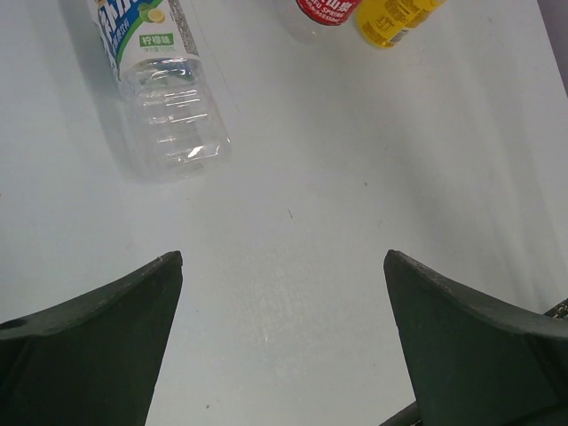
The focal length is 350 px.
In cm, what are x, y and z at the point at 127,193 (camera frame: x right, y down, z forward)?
(-13.3, -1.8, 28.7)

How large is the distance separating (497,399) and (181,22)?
0.297 metres

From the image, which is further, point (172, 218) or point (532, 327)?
point (172, 218)

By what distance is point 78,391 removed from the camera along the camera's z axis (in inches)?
3.16

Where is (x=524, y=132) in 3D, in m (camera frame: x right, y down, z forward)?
(0.387, -0.135, 0.560)

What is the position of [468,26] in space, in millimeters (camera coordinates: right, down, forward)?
(284, -297, 538)

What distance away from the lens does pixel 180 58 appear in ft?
0.854

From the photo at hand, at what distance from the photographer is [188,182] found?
0.311 m

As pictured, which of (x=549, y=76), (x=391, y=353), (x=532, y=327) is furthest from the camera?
(x=549, y=76)

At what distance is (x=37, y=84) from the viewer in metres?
0.270

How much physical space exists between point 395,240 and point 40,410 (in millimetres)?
381

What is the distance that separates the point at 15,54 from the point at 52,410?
0.304 metres

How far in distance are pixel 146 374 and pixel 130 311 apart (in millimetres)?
30

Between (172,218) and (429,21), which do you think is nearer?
(172,218)

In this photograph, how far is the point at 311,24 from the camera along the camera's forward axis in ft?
1.181

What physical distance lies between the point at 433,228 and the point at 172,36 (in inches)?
14.06

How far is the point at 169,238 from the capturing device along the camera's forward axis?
29.6cm

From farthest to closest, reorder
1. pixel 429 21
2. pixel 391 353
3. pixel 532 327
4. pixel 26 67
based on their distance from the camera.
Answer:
pixel 429 21
pixel 391 353
pixel 26 67
pixel 532 327

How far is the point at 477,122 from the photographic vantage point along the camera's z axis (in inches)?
20.04

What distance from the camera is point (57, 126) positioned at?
0.272m

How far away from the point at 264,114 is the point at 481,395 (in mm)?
318

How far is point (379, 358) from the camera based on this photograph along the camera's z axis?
0.372 meters

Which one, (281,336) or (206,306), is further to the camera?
(281,336)
